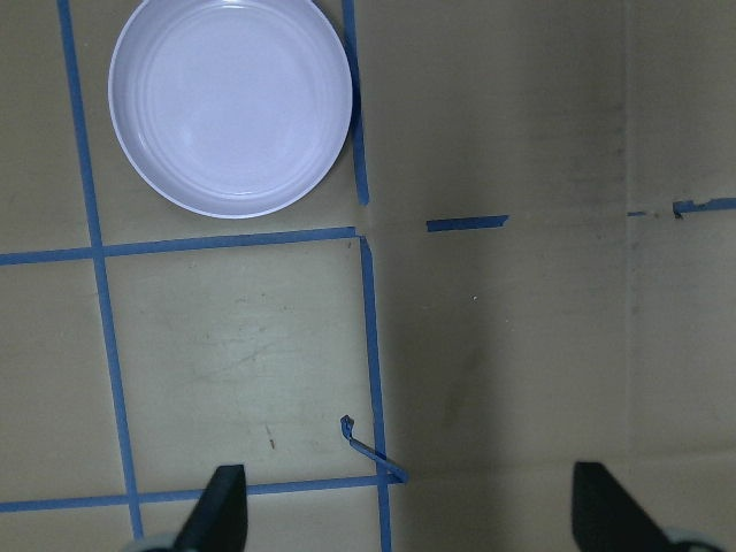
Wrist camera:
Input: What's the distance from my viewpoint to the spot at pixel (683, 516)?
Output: 52.5 cm, roughly.
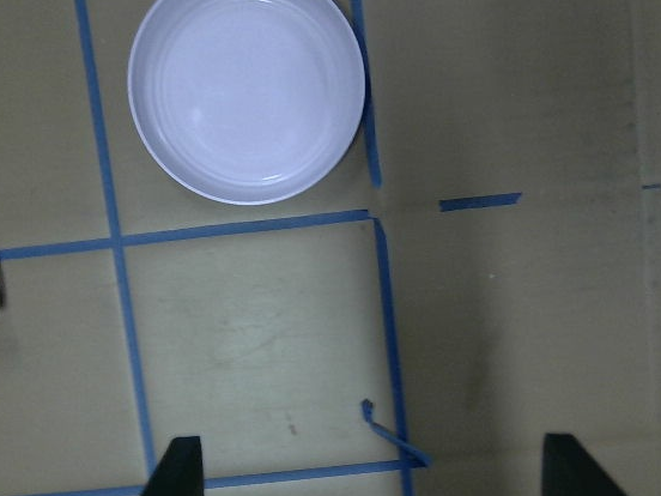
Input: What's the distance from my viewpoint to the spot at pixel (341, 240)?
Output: 50.4 cm, roughly.
